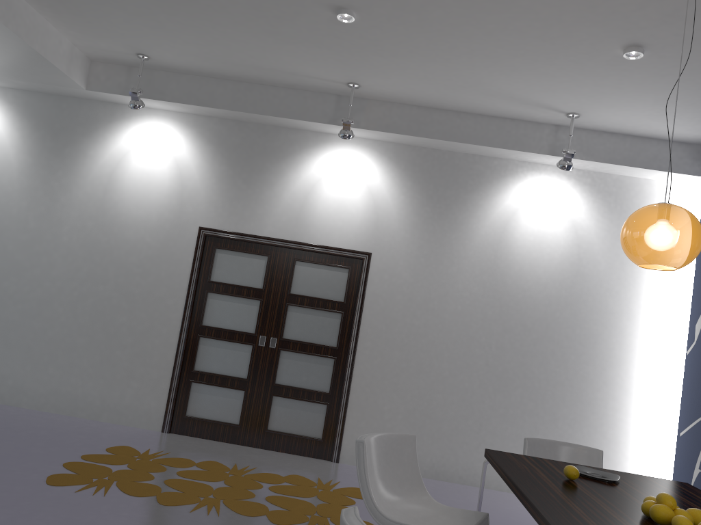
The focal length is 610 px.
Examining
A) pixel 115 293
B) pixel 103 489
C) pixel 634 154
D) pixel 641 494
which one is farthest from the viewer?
pixel 115 293

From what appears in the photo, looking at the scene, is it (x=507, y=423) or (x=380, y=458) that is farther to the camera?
(x=507, y=423)

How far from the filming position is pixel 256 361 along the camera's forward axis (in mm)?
5987

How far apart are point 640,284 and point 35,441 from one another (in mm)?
5586

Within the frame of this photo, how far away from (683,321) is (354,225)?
3299 millimetres

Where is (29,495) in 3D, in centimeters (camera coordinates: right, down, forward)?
(-198, 144, 374)

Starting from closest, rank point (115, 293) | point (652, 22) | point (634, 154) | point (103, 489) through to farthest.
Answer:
point (652, 22), point (103, 489), point (634, 154), point (115, 293)

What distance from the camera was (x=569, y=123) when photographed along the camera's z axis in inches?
223

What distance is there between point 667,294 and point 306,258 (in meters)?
3.52

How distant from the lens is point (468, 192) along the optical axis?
6.04 metres

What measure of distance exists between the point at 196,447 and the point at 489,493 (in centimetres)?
272

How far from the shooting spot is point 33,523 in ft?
11.0

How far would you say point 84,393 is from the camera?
19.7ft

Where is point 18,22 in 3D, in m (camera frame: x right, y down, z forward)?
(-2.66, -1.92, 4.85)

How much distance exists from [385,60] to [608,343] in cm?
339

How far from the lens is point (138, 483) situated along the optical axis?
4.29 metres

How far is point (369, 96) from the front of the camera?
580 cm

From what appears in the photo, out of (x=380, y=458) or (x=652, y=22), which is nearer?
(x=380, y=458)

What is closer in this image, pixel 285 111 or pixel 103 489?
pixel 103 489

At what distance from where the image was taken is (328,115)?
587cm

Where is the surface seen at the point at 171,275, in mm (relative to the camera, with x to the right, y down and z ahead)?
(-1796, 127, 6091)

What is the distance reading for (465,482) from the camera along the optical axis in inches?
227

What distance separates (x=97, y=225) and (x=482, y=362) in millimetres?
4095
